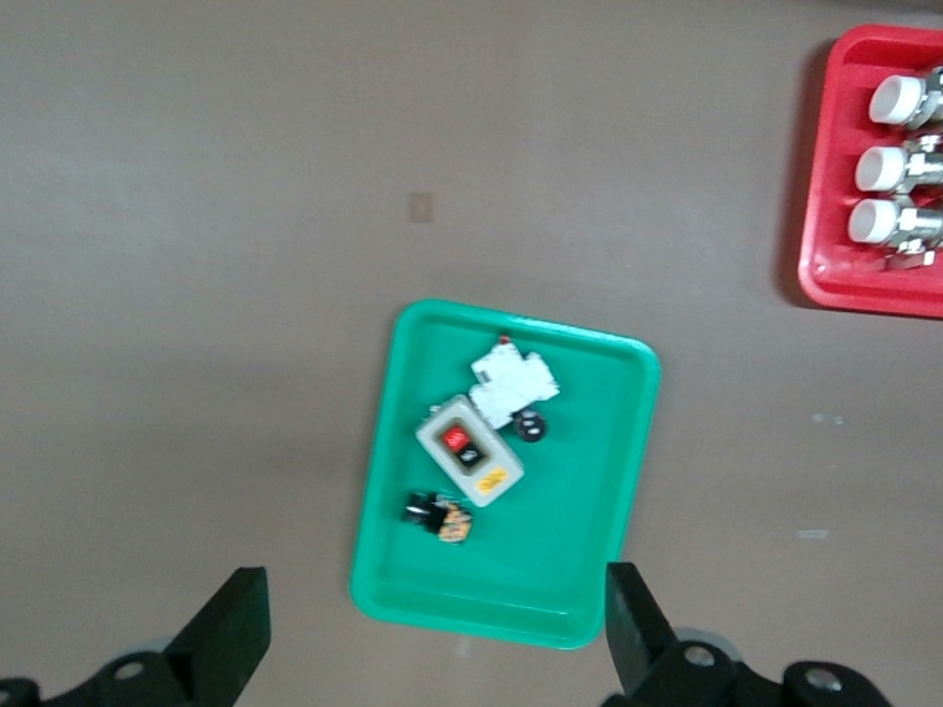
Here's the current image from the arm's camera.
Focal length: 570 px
Work out how far the green tray at (525,581) is from the camera's viewpoint. -> roughly 60.6 centimetres
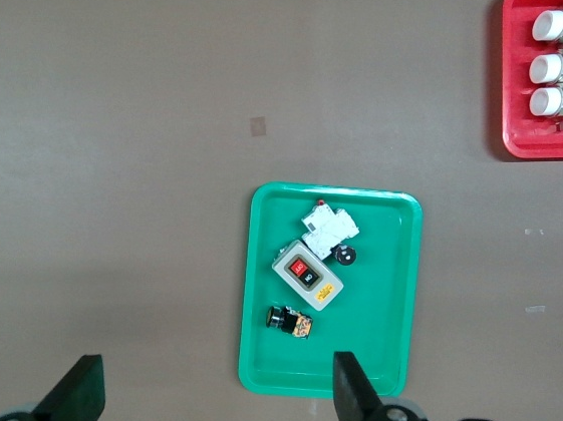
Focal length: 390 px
Work out how far the green tray at (367,319) is from the camera's viewpoint. -> roughly 62.4 centimetres
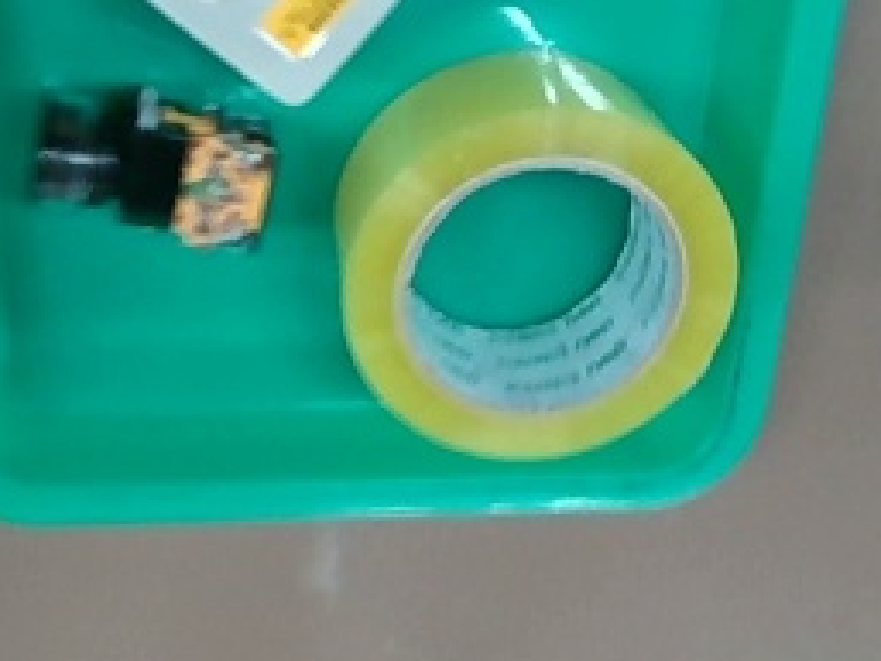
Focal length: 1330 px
Work out how far the tape at (574,381) is from the camera's viewpoint. -> roughly 38.0 centimetres
